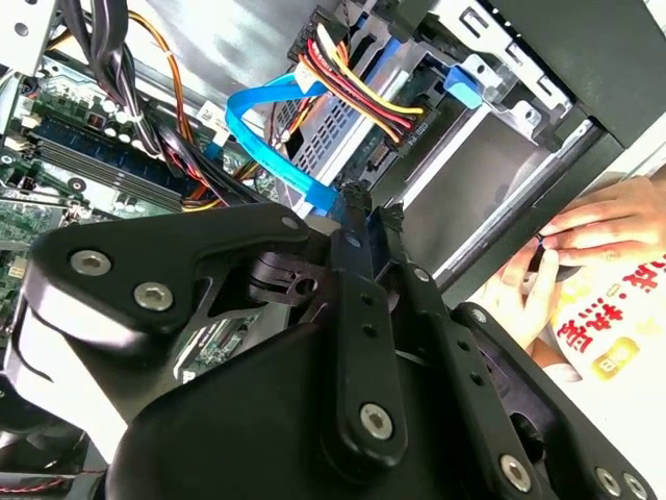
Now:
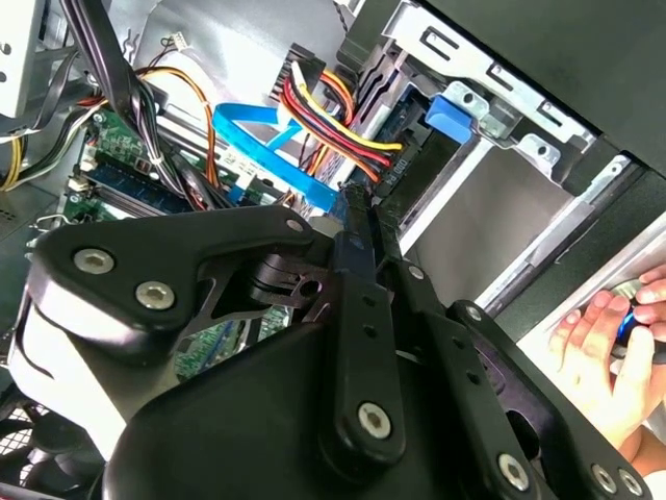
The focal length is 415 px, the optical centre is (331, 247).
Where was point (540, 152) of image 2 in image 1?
[527, 116]
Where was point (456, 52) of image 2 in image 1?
[485, 31]
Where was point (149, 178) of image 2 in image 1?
[103, 135]
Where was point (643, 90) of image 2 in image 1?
[613, 68]
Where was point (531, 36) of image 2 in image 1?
[544, 21]
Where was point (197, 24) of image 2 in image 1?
out of view
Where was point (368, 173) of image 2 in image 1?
[391, 134]
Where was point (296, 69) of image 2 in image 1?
[323, 32]
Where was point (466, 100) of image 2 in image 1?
[479, 71]
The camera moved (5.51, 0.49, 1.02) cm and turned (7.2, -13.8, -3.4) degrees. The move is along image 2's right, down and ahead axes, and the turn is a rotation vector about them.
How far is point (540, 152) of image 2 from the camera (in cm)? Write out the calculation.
Same point in image 1: (527, 116)
Lens distortion: small
Corrected for the turn = (527, 116) rotated by (-7.2, 13.8, 3.4) degrees = (666, 172)
Parallax in x = 666 - 540 = 126 px
Pixels from centre = 666 - 331 = 335 px
Depth = (focal length * move right - pixels from centre * move ahead) / parallax = (415 * 5.51 - 335 * 1.02) / 126 = (2286.65 - 341.7) / 126 = 1944.95 / 126 = 15.4 cm
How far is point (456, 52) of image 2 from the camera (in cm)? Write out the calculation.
Same point in image 1: (485, 31)
Lens distortion: small
Corrected for the turn = (485, 31) rotated by (-7.2, 13.8, 3.4) degrees = (612, 84)
Parallax in x = 612 - 456 = 156 px
Pixels from centre = 612 - 331 = 281 px
Depth = (focal length * move right - pixels from centre * move ahead) / parallax = (415 * 5.51 - 281 * 1.02) / 156 = (2286.65 - 286.62) / 156 = 2000.03 / 156 = 12.8 cm
